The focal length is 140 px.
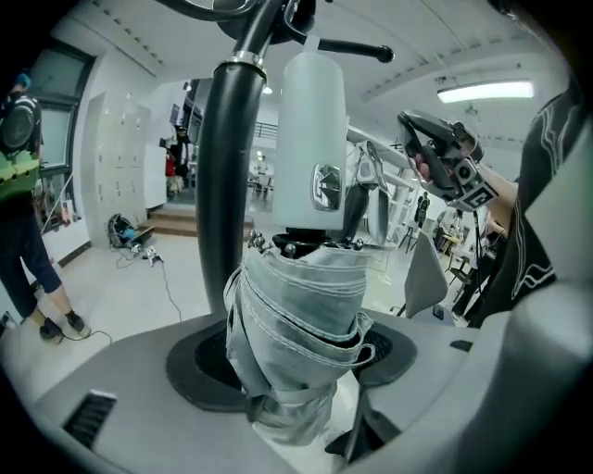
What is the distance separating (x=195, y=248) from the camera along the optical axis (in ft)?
5.508
